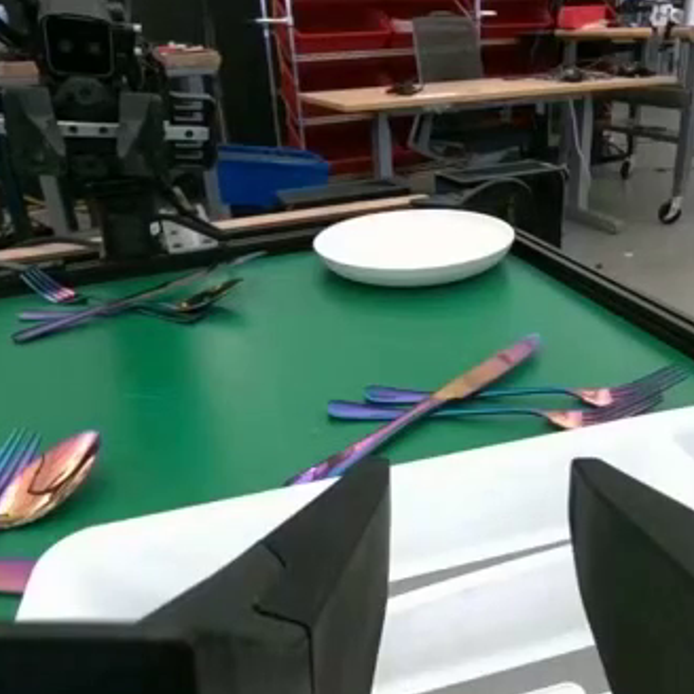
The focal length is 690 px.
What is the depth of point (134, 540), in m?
0.249
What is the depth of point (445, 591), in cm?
24.3
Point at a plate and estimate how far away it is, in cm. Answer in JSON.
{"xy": [405, 248], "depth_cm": 67.6}
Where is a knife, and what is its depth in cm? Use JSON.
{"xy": [508, 358], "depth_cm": 45.7}
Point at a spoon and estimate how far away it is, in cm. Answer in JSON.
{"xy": [43, 485], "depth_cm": 34.4}
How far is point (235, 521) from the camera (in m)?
0.256
